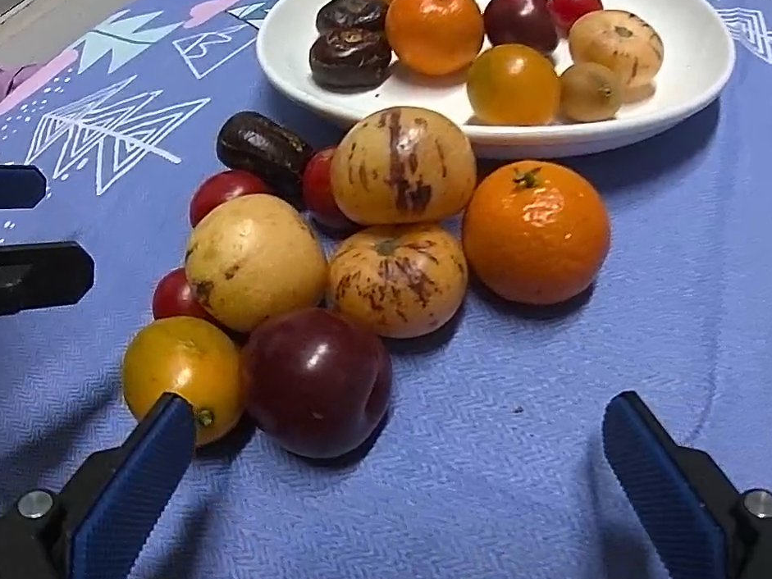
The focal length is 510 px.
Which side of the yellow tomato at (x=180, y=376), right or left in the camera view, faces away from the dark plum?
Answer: left
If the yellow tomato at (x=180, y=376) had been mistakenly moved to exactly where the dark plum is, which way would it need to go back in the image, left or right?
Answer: left
